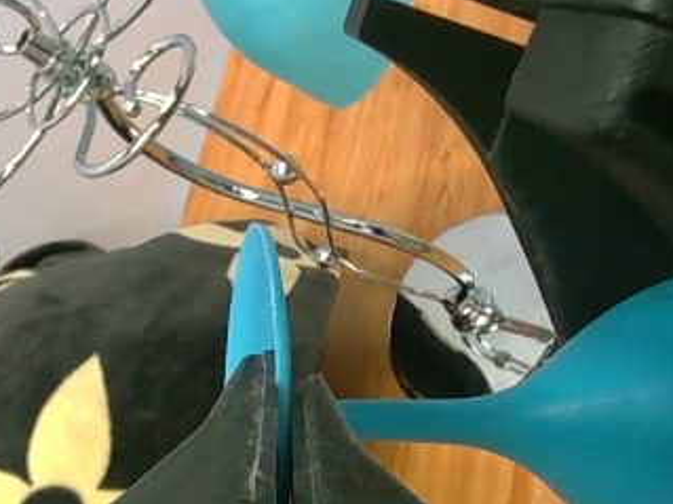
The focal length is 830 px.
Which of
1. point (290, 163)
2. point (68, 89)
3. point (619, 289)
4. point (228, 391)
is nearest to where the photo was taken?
point (228, 391)

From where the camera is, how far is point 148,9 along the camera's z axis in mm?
872

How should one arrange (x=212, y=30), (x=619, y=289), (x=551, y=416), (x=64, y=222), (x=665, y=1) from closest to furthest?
(x=665, y=1), (x=551, y=416), (x=619, y=289), (x=64, y=222), (x=212, y=30)

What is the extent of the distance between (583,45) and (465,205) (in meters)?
0.508

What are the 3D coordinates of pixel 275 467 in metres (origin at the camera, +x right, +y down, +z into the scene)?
(-0.007, 0.025, 0.095)

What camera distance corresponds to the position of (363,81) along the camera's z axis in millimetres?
438

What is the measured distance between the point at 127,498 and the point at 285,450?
2.5 centimetres

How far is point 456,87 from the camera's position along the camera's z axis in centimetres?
18.6

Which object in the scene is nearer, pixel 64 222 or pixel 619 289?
pixel 619 289

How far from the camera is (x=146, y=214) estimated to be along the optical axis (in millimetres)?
848

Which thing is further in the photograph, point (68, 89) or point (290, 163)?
point (290, 163)

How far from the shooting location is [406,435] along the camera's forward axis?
0.159 m

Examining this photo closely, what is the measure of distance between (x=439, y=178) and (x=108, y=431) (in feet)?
1.033

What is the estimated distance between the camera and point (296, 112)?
795 mm

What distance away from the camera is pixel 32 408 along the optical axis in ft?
1.479

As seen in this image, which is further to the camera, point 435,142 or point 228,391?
point 435,142

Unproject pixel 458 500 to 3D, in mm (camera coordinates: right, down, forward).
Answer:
(75, 153, 507)

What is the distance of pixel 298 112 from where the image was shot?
2.599ft

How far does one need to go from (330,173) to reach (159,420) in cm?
33.2

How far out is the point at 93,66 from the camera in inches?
12.89

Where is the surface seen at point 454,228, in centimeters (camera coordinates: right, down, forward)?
(8.0, -1.5, 57.0)

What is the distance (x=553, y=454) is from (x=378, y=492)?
0.084 m

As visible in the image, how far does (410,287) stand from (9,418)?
0.278 m
